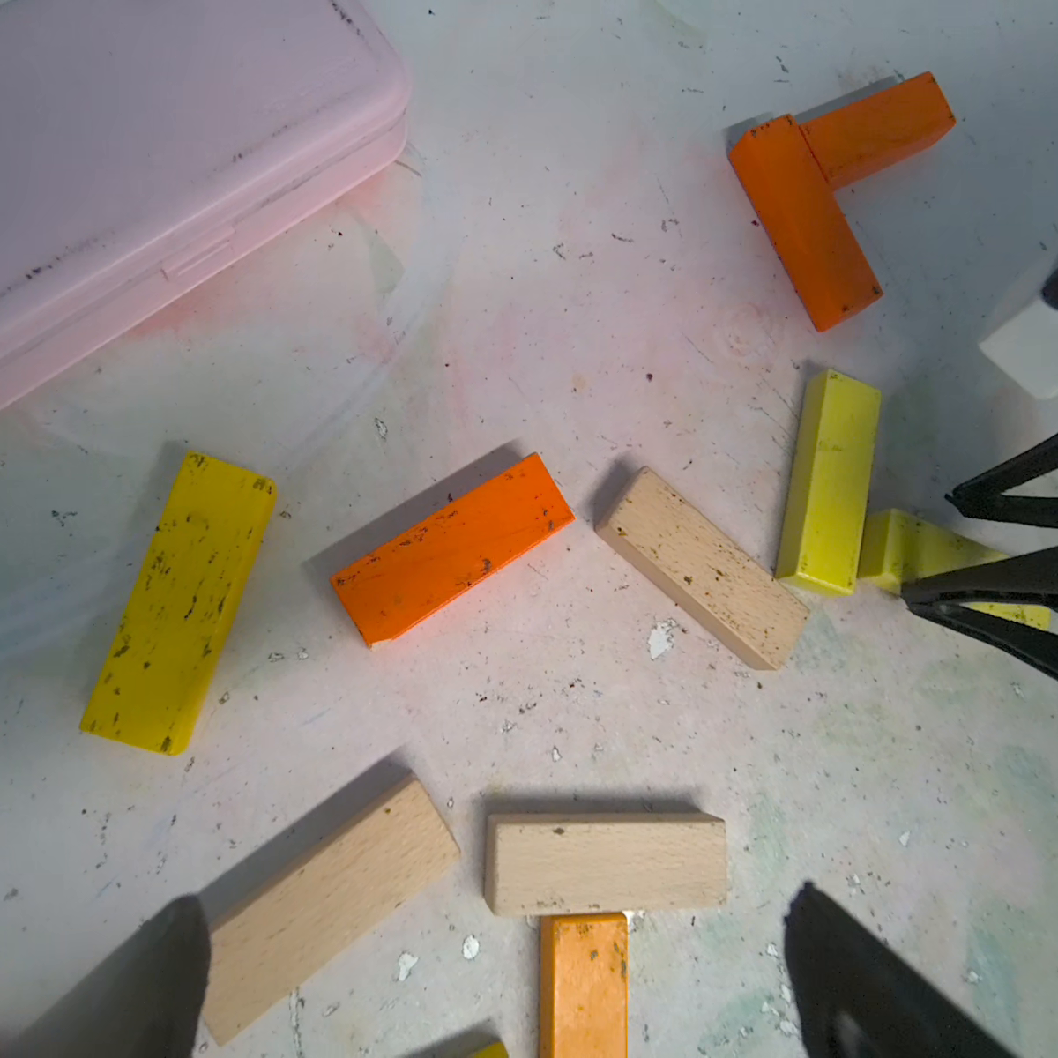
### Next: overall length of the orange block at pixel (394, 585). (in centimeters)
~8.6cm.

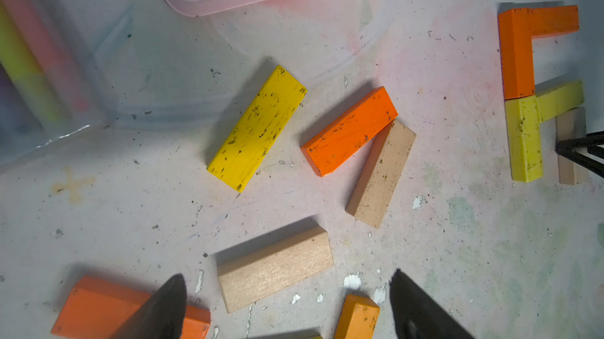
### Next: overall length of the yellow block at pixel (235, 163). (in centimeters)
~8.7cm.

